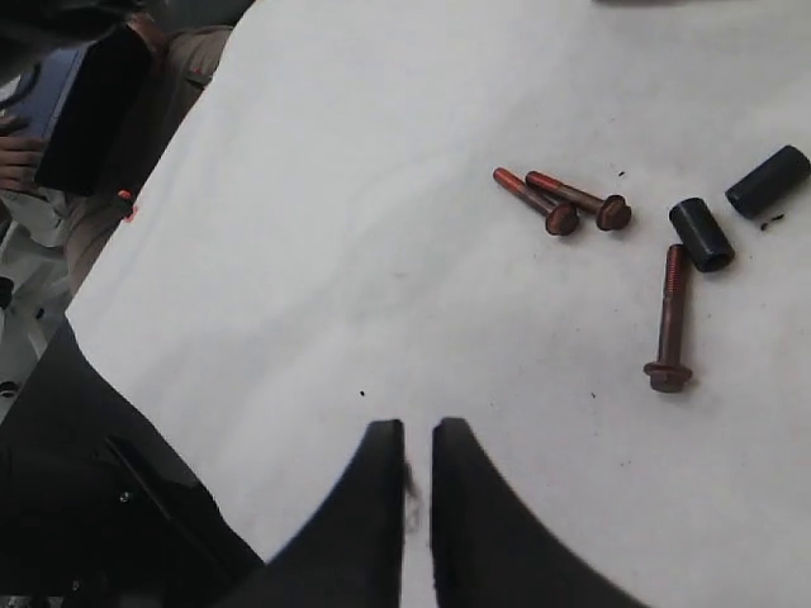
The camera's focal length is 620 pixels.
the sleeves span: 38 mm
range to the sleeves: 297 mm
